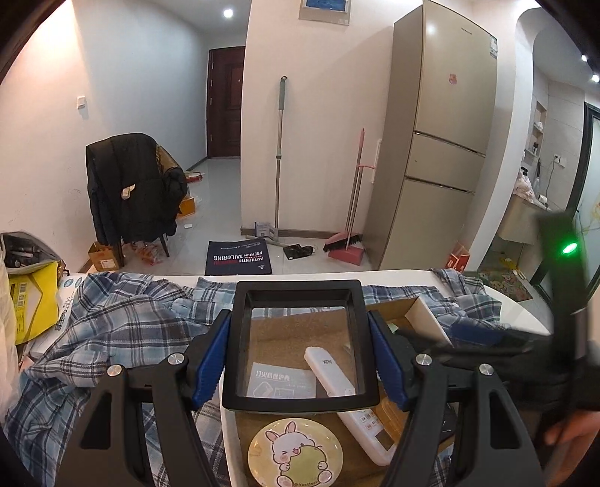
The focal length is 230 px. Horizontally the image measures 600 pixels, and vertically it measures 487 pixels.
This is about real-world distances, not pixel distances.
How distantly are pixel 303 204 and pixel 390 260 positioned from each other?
72.4 cm

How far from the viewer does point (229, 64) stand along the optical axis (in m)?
2.81

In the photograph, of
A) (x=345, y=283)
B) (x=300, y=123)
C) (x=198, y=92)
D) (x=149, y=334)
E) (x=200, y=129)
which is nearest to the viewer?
(x=345, y=283)

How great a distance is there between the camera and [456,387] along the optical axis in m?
0.06

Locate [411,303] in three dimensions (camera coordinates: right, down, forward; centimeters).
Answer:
(14.3, 6.5, 26.7)

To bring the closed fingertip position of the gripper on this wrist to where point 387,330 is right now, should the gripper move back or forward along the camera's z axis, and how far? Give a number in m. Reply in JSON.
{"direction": "back", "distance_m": 0.040}

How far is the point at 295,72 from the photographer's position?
111.0 centimetres

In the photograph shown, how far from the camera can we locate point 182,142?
9.009 feet

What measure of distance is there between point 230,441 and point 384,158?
1.51 m

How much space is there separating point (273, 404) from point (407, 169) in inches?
47.25

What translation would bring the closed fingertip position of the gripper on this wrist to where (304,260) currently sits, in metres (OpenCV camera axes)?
(0.034, 0.019, 1.430)

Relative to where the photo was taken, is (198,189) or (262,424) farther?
(198,189)

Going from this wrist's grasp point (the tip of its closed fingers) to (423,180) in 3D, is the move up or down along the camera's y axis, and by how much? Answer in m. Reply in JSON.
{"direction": "up", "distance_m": 0.419}

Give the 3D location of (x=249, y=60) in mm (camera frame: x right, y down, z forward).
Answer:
(-313, -1210, 1045)

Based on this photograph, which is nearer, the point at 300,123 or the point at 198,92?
the point at 300,123

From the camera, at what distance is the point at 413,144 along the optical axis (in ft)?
3.09

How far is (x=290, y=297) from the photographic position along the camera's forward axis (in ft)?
0.40

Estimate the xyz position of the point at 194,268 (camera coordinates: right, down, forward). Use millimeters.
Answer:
(-698, 100, 1415)

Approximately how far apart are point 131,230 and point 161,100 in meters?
1.99

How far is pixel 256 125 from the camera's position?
4.293ft

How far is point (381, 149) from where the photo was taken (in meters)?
1.35

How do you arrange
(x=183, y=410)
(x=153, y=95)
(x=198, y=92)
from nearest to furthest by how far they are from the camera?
(x=183, y=410) → (x=153, y=95) → (x=198, y=92)

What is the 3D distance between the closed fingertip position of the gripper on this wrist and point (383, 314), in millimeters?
175

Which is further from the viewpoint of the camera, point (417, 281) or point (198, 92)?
point (198, 92)

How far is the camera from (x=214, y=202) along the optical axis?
2.26 m

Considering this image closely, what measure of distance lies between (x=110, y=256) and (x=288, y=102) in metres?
1.59

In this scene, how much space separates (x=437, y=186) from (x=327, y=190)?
2.475 ft
